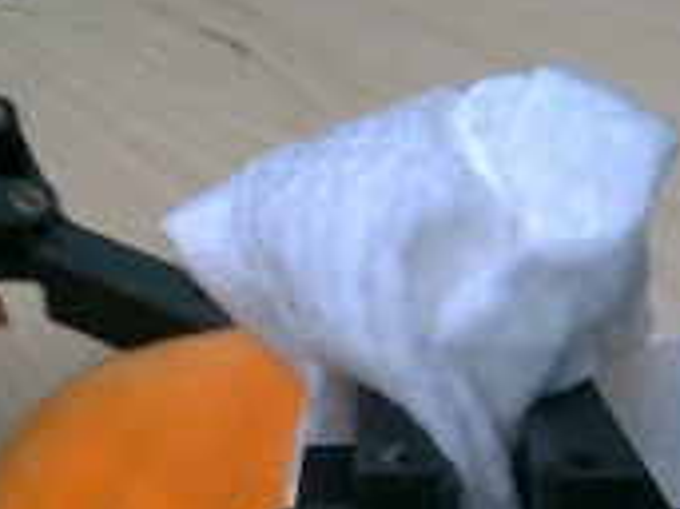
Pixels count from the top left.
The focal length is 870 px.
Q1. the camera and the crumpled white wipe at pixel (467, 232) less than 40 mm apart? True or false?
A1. false

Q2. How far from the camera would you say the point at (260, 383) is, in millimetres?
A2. That's 110 mm.

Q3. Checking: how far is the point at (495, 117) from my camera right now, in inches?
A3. Estimated at 3.6 in.

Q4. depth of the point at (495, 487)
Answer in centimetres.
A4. Somewhere near 8.2 cm.

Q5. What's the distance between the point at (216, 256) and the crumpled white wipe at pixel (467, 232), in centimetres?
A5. Around 3.2 cm.

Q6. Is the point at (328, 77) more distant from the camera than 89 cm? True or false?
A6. false

